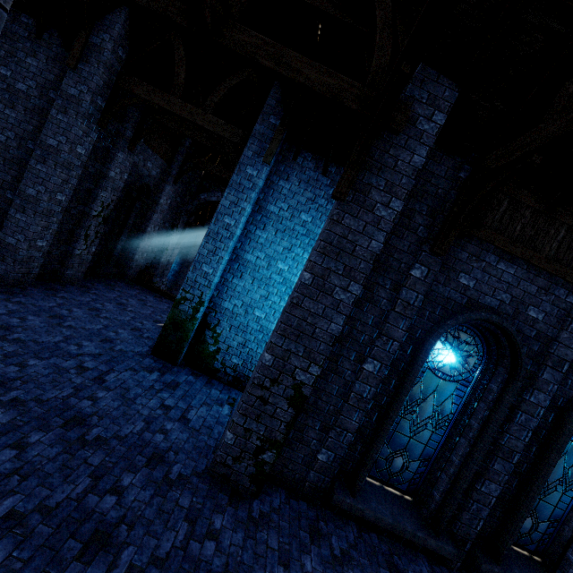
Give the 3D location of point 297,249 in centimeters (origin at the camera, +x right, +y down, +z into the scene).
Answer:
(32, -107, 829)

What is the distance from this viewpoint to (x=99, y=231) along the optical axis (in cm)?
1067

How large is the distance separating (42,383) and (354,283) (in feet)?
19.7

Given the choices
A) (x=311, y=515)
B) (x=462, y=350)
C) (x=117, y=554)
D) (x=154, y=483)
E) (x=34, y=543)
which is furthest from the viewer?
(x=462, y=350)

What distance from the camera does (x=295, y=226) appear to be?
826 cm

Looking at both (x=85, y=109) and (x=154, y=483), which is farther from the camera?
(x=85, y=109)

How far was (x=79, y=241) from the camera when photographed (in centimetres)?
995

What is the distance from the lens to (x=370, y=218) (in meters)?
4.77

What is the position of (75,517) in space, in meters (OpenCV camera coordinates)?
(-2.59, 2.84, 3.52)

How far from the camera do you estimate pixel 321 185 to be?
26.9 ft

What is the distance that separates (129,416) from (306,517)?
3790 mm

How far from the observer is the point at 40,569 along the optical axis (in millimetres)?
2938

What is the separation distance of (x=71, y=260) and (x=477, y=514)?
13.2 metres

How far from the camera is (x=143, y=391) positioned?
650 centimetres

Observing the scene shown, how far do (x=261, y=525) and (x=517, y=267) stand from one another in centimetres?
631

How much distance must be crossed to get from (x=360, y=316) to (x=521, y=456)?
13.5 ft

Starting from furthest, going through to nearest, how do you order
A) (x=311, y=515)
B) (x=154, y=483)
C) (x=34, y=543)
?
(x=311, y=515) > (x=154, y=483) > (x=34, y=543)

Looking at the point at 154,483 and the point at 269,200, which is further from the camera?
the point at 269,200

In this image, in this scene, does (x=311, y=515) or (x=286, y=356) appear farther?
(x=311, y=515)

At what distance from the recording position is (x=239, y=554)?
4.00 meters

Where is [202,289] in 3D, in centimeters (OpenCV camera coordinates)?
(-236, 9, 808)

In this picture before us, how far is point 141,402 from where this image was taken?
6.09 metres

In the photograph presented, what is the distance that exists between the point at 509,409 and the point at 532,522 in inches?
109
